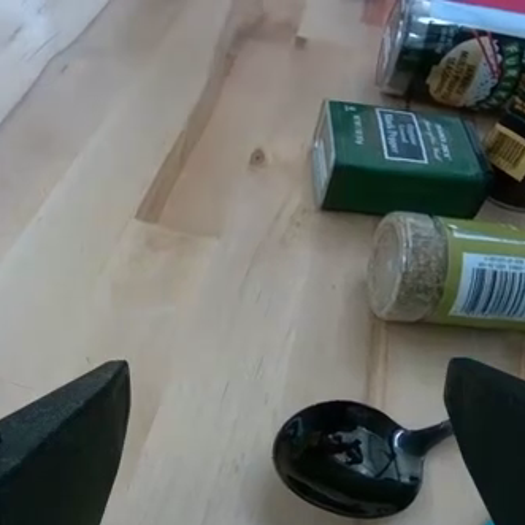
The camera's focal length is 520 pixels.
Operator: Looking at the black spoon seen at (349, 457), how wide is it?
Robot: That'd be about 3.8cm.
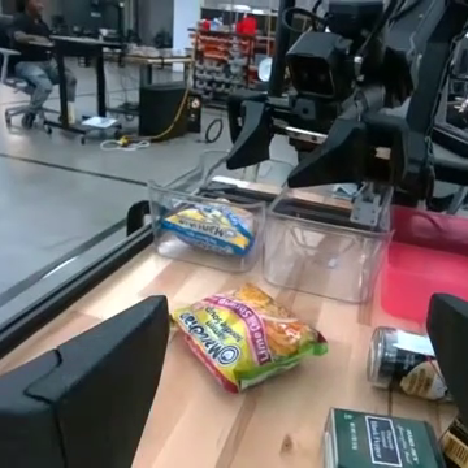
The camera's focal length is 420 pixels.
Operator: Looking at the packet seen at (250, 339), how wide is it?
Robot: That'd be about 10.6cm.
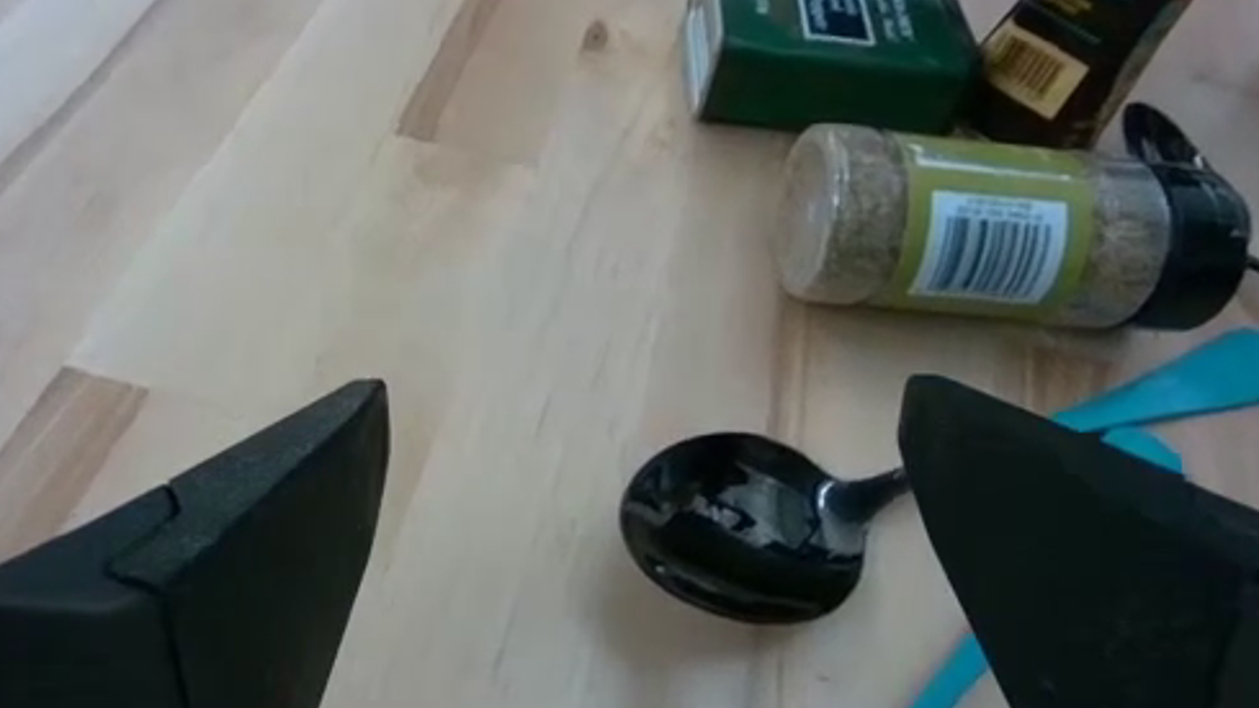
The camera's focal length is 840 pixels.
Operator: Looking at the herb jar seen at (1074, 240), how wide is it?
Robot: That'd be about 4.1cm.
